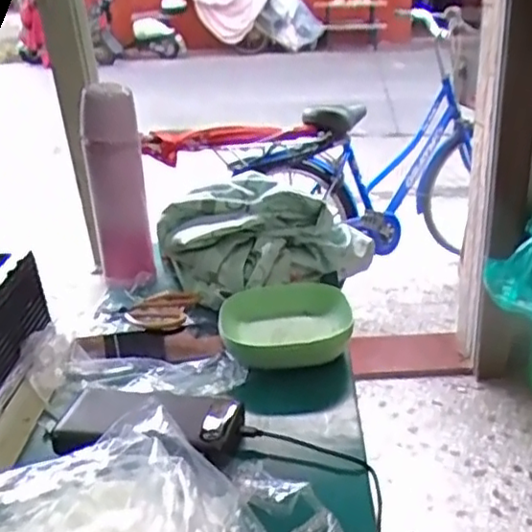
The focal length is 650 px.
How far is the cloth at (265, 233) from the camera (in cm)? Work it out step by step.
Opposite edges: (164, 267), (355, 229)
Actual size ≈ 25.6 cm
Size in pixels = √((355 − 164)² + (267 − 229)²) = 195 px
Depth = focal length × actual size ÷ size in pixels = 650 × 25.6 ÷ 195 = 85.3 cm
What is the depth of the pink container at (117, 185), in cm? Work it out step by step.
Opposite edges: (100, 82), (132, 287)
Actual size ≈ 25.2 cm
Size in pixels = √((132 − 100)² + (287 − 82)²) = 207 px
Depth = focal length × actual size ÷ size in pixels = 650 × 25.2 ÷ 207 = 79.1 cm
